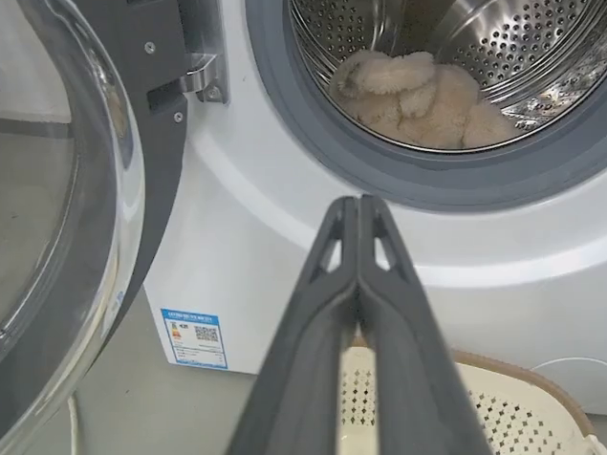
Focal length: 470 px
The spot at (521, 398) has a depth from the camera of 48.6cm.
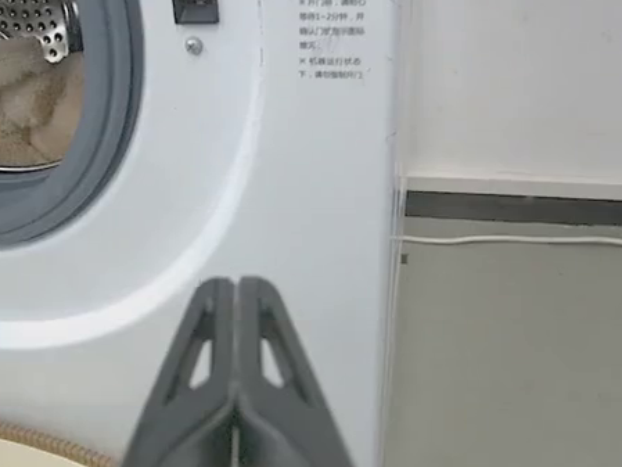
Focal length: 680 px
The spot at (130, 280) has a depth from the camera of 43.9cm.
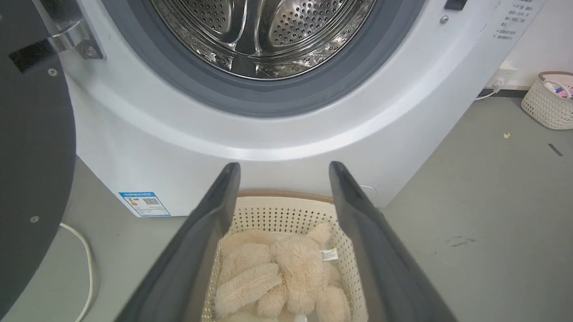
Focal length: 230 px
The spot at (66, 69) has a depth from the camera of 23.8cm.
